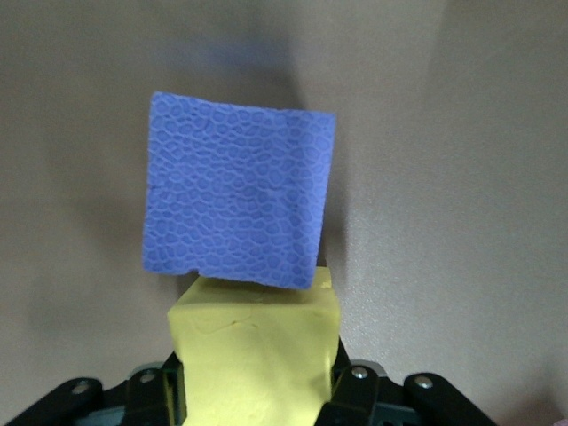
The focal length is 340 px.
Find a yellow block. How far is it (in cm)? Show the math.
Pixel: (255, 345)
Edge pixels: (179, 357), (337, 345)
Apparent size = √((337 - 179)² + (357 - 345)²) = 158 px
Physical size ≈ 5.7 cm
Distance from the camera = focal length · physical size / apparent size = 340 · 5.7 / 158 = 12.3 cm
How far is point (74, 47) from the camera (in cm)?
16.4
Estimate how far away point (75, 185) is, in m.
0.172
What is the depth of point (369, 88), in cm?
16.9
